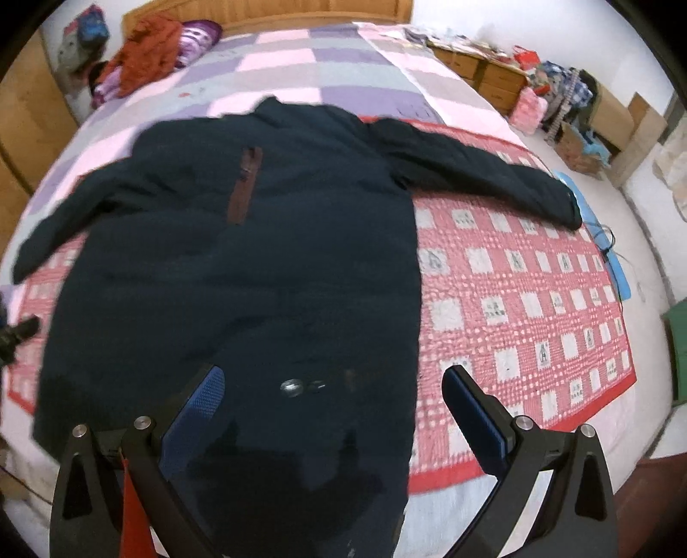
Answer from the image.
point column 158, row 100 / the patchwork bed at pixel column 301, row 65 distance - 23.2 inches
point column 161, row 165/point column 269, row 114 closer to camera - Point column 161, row 165
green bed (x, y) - Not found
